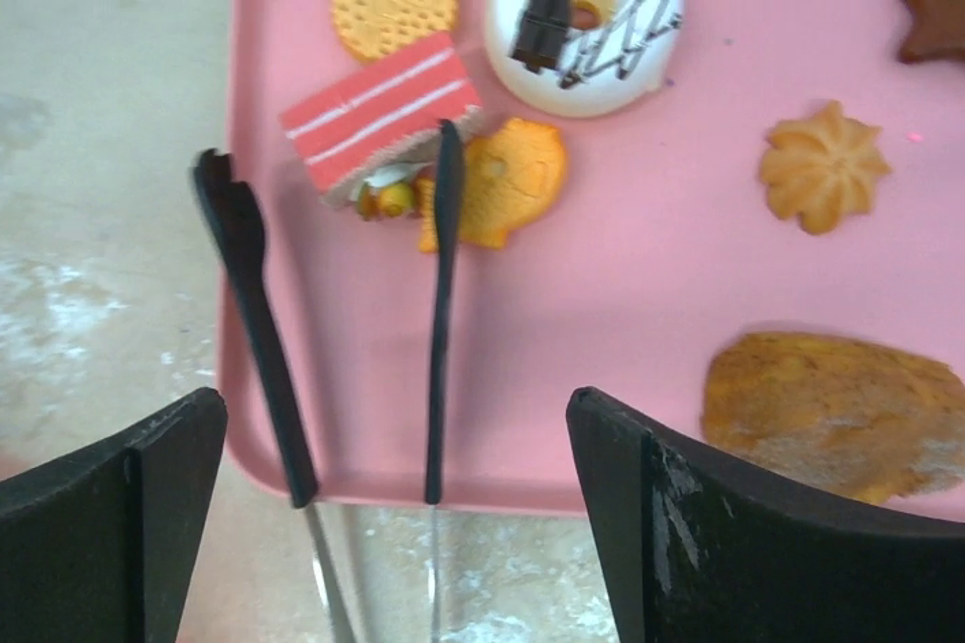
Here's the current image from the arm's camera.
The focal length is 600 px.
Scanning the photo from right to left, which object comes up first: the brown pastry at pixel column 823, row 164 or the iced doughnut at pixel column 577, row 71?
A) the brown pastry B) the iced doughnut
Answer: A
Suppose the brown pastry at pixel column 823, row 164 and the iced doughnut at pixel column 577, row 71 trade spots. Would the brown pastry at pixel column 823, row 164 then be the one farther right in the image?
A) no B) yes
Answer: A
